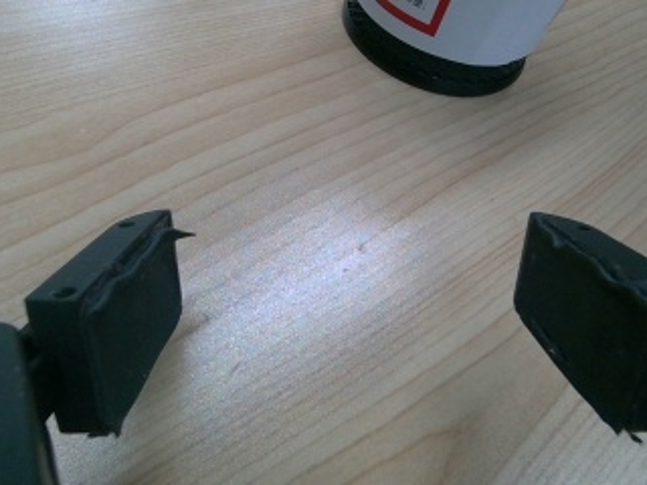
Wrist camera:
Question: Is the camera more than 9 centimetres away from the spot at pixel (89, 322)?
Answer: Nope.

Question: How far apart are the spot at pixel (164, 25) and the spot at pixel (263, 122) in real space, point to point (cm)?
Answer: 6.0 centimetres.

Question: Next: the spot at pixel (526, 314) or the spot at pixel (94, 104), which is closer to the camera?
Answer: The spot at pixel (526, 314).

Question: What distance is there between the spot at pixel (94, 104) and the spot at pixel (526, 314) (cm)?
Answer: 14.1 centimetres.

